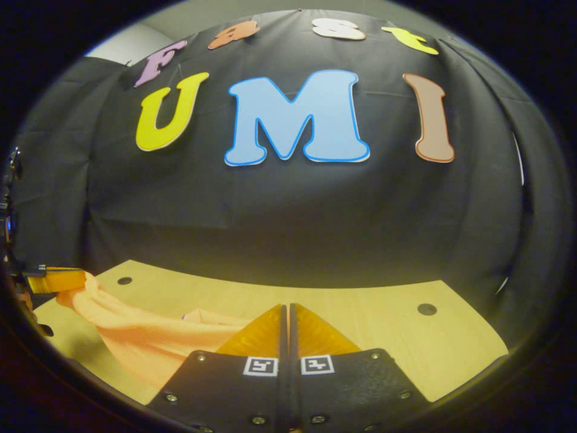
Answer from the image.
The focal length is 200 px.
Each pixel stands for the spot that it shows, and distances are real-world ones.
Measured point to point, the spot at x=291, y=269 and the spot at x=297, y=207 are 18.3 centimeters apart.
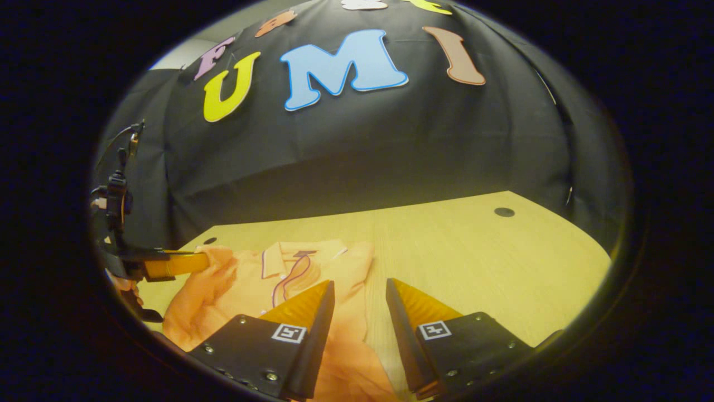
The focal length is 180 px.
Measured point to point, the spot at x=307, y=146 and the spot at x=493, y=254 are 49.3 centimeters apart.
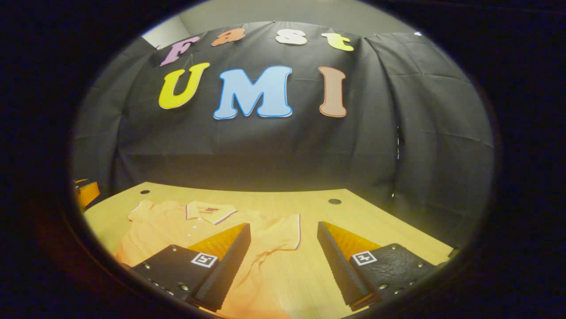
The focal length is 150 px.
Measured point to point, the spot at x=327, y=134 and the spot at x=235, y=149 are 41.0 centimeters apart.
